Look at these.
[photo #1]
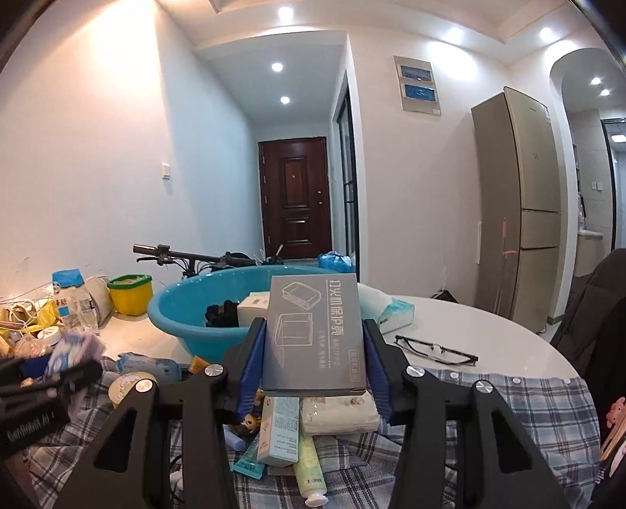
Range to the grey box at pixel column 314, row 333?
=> Depth: 0.11 metres.
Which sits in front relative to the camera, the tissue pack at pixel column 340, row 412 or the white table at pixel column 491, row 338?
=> That would be the tissue pack.
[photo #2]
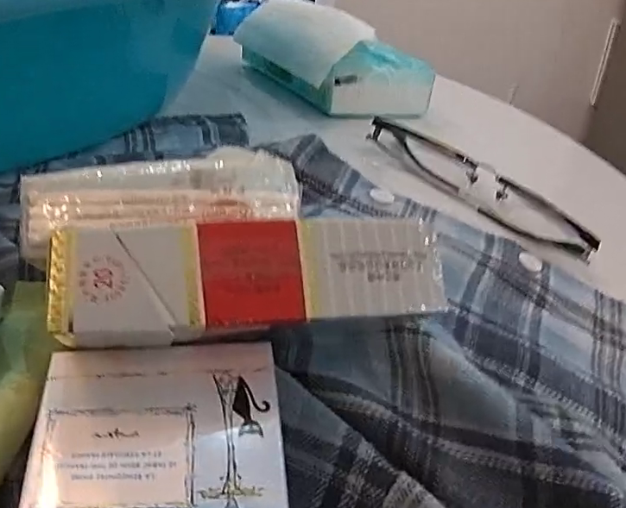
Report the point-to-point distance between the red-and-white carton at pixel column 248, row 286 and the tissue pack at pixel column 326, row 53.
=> Looks like 0.26 metres.
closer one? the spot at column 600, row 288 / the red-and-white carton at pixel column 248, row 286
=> It's the red-and-white carton at pixel column 248, row 286.
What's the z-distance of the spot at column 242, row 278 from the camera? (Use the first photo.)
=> Looks like 0.54 metres.
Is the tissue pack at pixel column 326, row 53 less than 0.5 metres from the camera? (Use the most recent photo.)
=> yes
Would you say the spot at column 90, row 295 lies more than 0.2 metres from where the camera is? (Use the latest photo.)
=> no
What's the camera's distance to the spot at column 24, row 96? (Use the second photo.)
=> That's 0.20 metres.
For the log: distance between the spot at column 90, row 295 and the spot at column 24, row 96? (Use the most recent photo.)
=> They're about 0.15 metres apart.
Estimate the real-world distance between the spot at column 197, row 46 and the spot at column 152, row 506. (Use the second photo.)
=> Somewhere around 0.25 metres.
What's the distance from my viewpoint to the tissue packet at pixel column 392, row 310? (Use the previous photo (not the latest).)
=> Looks like 0.41 metres.
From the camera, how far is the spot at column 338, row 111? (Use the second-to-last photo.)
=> 2.64 metres or so.
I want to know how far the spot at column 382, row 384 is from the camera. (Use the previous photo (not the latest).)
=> The depth is 0.07 metres.
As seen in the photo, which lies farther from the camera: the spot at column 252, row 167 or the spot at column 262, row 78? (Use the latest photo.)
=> The spot at column 262, row 78 sits farther back.
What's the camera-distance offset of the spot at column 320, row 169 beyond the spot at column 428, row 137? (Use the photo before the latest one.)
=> Around 2.60 metres, I think.
